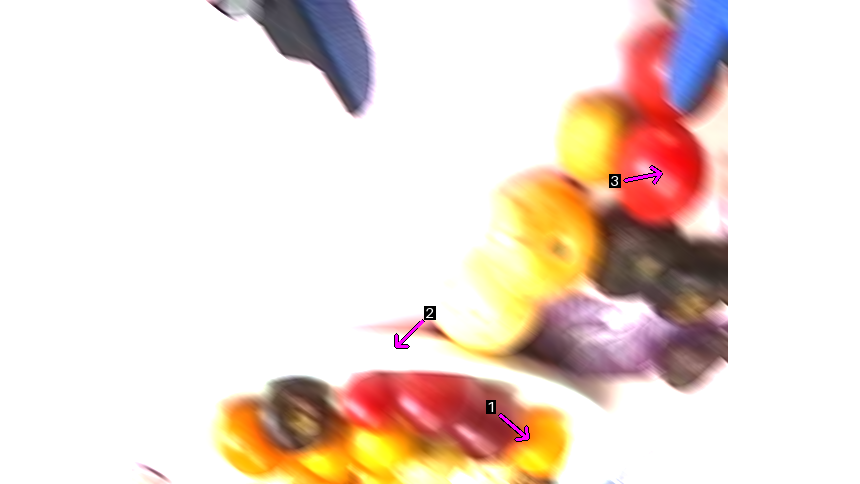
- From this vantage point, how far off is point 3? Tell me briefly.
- The camera is separated from point 3 by 12.6 cm.
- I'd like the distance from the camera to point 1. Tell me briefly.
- In this image, the depth of point 1 is roughly 26.7 cm.
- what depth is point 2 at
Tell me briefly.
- Looking through the camera, point 2 is about 20.5 cm away.
